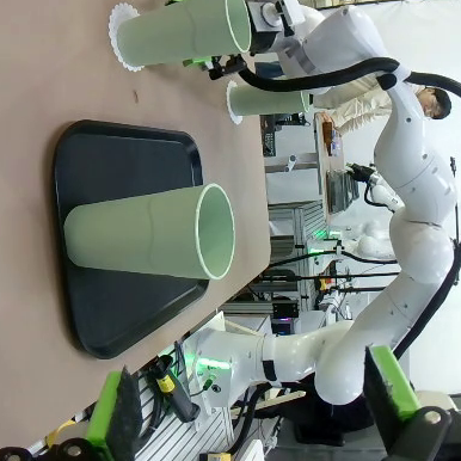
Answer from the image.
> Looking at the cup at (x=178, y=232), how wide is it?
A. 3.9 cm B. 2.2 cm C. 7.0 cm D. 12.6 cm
C. 7.0 cm
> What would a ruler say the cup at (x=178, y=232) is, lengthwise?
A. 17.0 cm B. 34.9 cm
A. 17.0 cm
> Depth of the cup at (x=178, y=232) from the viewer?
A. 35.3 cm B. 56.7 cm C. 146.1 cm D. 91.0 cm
A. 35.3 cm
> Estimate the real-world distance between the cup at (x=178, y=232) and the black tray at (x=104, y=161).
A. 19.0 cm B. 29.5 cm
A. 19.0 cm
